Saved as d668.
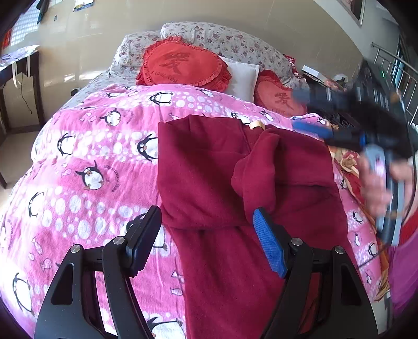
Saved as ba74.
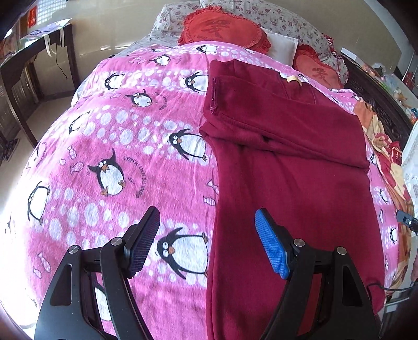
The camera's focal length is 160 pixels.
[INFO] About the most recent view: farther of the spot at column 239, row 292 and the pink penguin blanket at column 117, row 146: The pink penguin blanket at column 117, row 146.
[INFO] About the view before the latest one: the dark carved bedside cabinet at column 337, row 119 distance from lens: 900mm.
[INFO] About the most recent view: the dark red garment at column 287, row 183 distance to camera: 196mm.
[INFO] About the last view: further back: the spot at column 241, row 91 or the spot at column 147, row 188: The spot at column 241, row 91.
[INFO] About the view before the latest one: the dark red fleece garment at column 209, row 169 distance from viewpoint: 234mm.
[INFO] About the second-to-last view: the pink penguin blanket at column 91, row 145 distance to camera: 226mm.
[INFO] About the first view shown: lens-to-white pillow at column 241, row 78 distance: 709mm.
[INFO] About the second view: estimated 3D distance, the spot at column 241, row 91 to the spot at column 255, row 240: 207mm.
